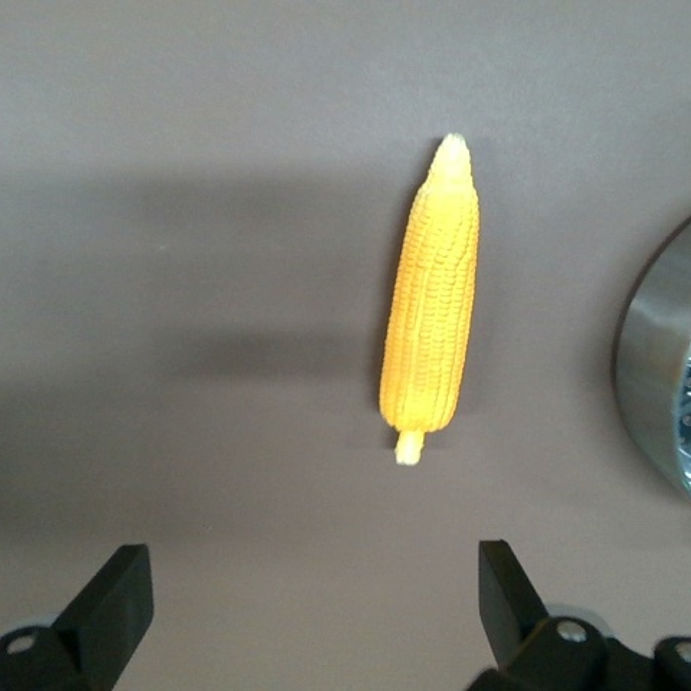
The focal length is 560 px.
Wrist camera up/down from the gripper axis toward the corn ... Up.
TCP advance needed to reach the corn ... 17 centimeters.
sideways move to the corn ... 6 centimeters right.
